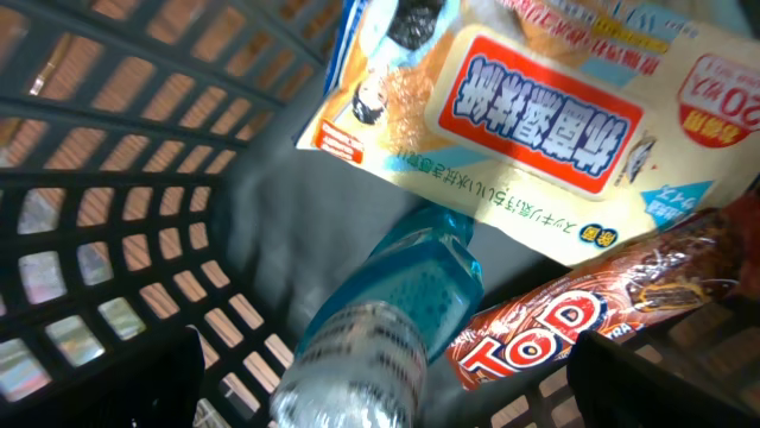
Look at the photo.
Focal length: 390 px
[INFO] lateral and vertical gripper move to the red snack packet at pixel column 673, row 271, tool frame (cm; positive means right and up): 13.6, -2.9
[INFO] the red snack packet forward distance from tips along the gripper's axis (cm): 7.7
